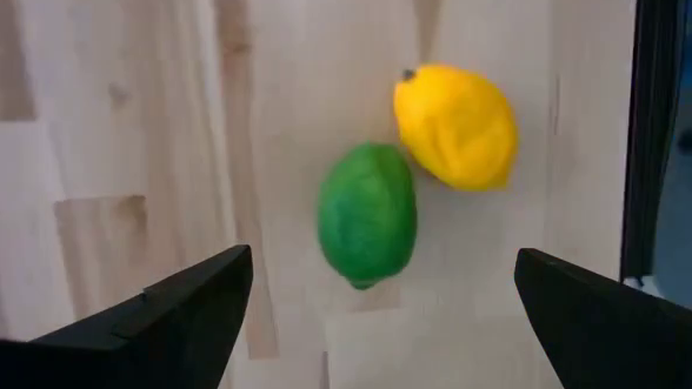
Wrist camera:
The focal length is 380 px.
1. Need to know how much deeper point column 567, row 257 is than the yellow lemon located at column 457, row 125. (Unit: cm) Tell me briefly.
Around 5.8 cm, I think.
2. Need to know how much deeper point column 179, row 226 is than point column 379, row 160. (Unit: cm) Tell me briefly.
Around 3.1 cm, I think.
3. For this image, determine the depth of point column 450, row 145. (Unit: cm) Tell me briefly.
Approximately 16.3 cm.
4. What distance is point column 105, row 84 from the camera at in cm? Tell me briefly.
Looks like 18.5 cm.
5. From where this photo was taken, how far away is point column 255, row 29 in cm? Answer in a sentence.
Its depth is about 18.6 cm.
